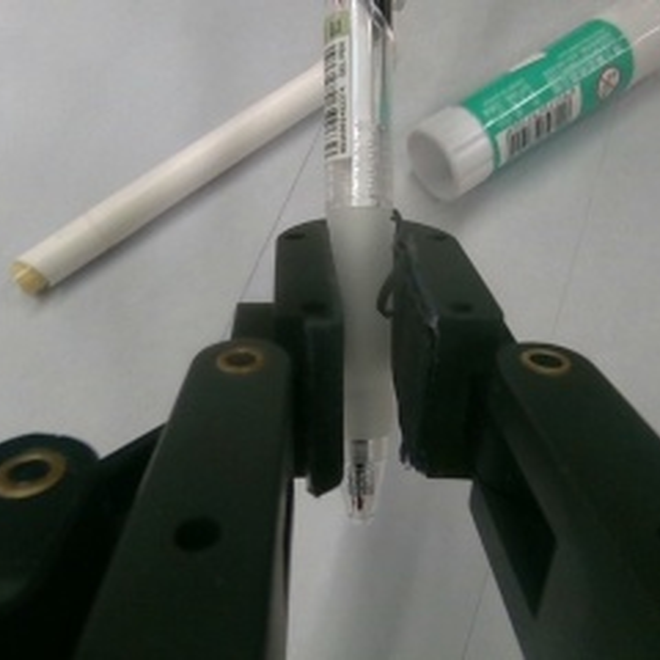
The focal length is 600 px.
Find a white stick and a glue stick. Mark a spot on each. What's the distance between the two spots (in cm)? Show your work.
White stick: pixel (119, 215), depth ~ 18.4 cm
Glue stick: pixel (592, 64), depth ~ 18.0 cm
Offset across the image ~ 15.1 cm
Depth offset = 18.4 - 18.0 = 0.4 cm
Total distance = sqrt(offset across the image**2 + depth offset**2) = sqrt(15.1**2 + 0.4**2) = 15.1 cm
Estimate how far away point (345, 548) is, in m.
0.16
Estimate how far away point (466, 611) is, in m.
0.15
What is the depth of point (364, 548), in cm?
16.0
